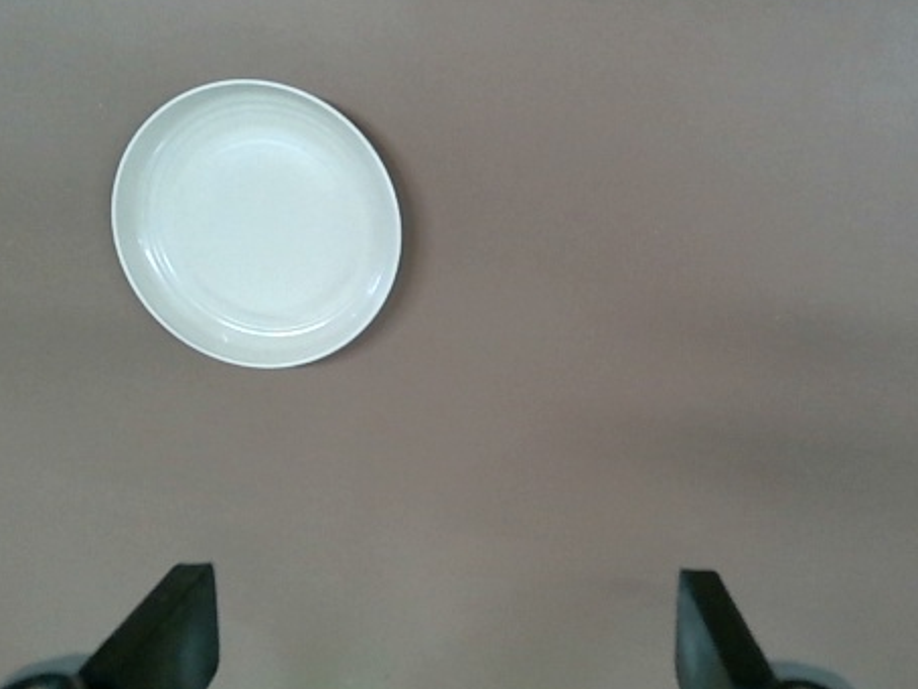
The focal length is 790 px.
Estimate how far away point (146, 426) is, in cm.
60.0
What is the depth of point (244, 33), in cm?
52.2
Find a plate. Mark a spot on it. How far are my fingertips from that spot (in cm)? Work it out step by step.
Where the fingertips would meet: pixel (454, 586), depth ~ 16.4 cm
Plate: pixel (254, 201), depth ~ 54.7 cm
Forward = object depth - fingertip depth = 54.7 - 16.4 = 38.3 cm
Right of the fingertips ~ -16.5 cm
Down from the fingertips ~ -12.9 cm
Straight-line distance = sqrt(forward**2 + right**2 + down**2) = sqrt(38.3**2 + (-16.5)**2 + (-12.9)**2) = 43.7 cm
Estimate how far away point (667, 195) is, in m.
0.543
